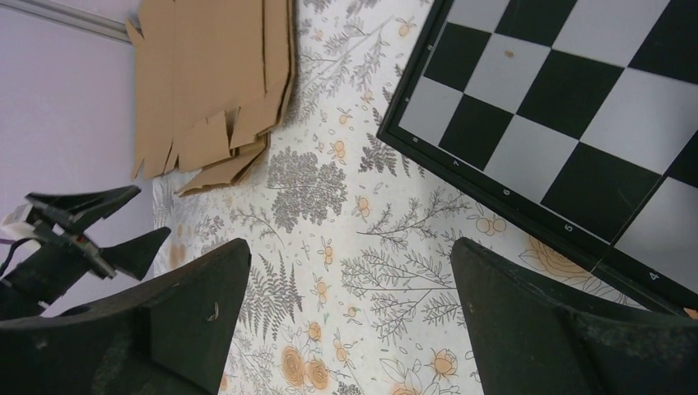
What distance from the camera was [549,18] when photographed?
0.180 meters

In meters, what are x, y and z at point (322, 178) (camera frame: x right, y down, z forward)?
(-0.028, -0.021, 0.336)

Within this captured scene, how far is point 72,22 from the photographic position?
0.719 m

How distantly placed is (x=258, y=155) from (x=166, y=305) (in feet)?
1.088

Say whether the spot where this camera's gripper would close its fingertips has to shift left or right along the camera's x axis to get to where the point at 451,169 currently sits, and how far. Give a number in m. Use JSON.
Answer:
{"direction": "right", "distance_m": 0.062}

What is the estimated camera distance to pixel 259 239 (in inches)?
16.26

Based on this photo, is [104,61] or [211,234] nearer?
[211,234]

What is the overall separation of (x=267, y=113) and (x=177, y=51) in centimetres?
35.7

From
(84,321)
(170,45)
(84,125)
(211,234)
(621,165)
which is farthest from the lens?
(84,125)

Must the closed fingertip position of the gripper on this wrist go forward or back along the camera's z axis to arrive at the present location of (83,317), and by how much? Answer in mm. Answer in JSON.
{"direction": "back", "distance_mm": 82}

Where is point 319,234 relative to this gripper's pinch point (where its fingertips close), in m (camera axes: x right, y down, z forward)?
(-0.030, 0.013, 0.188)

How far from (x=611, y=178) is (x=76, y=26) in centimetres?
95.8

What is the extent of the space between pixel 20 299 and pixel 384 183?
42.3 centimetres

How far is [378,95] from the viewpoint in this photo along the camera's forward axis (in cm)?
28.9

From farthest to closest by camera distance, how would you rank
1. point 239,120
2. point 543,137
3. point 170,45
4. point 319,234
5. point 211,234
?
point 170,45 > point 211,234 > point 239,120 > point 319,234 > point 543,137

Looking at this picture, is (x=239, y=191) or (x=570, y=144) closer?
(x=570, y=144)

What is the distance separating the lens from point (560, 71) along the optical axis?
0.576 ft

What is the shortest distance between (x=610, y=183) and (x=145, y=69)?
0.838 metres

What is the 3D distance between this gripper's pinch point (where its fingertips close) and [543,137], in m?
0.115

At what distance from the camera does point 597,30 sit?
0.165 m

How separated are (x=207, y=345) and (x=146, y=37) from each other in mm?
829

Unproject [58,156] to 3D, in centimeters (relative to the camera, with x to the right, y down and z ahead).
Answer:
(-57.7, -8.8, 68.9)

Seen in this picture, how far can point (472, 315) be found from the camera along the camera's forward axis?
0.125 m

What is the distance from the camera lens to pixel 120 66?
780 millimetres

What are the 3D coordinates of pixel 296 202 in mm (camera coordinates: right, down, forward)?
(-57, 1, 364)

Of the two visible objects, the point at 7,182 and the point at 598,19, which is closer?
the point at 598,19

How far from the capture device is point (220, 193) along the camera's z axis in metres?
0.492
